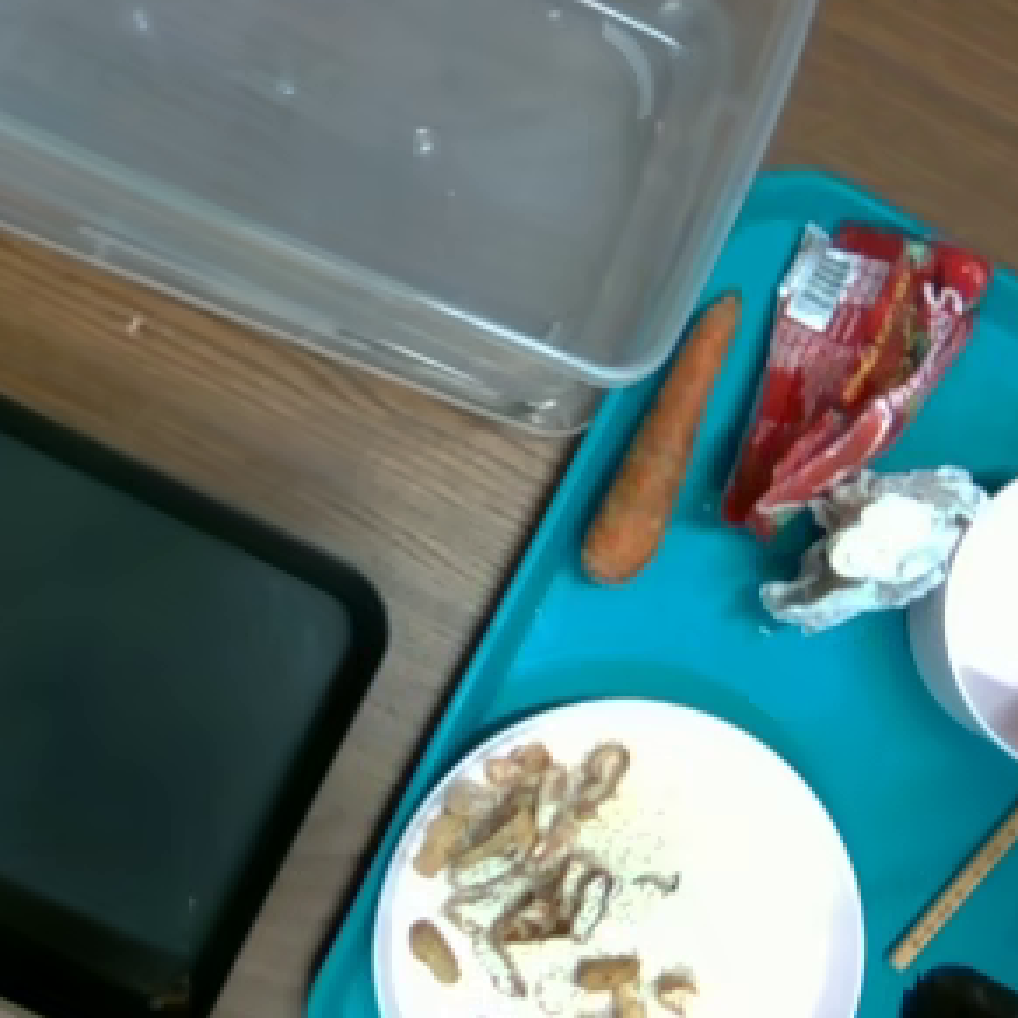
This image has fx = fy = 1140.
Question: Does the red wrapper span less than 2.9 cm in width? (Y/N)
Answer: N

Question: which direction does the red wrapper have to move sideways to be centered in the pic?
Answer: left

